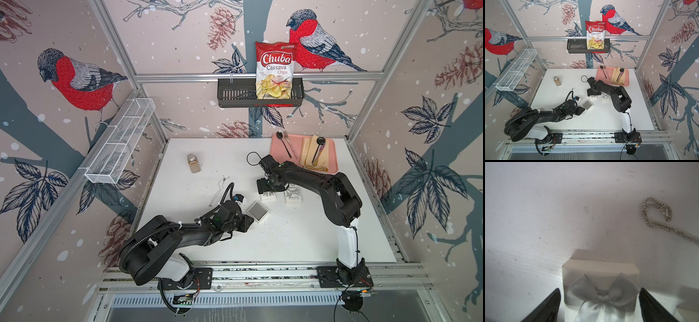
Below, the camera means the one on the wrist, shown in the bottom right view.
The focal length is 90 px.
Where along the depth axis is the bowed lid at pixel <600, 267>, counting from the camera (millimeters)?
About 92 mm.
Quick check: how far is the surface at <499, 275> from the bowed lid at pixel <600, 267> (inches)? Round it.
Around 6 in, point to point.
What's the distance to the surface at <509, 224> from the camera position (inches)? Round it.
5 in or so.
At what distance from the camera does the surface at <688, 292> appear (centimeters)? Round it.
It's 9 cm away.
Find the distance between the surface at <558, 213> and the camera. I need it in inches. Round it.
Depth: 4 in.
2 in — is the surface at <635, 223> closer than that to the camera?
No.
